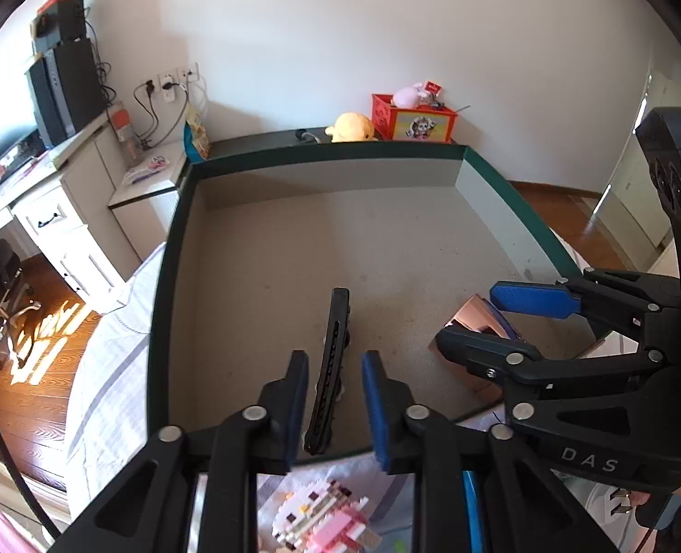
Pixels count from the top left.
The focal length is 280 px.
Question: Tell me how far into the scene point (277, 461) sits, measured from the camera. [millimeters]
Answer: 61 millimetres.

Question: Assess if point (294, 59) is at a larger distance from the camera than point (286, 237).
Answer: Yes.

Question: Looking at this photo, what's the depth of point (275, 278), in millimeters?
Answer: 204 millimetres.

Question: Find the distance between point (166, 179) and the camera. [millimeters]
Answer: 781 millimetres.

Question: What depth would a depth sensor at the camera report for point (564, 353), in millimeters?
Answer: 172 millimetres.

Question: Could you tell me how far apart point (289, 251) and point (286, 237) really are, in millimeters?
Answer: 16 millimetres.

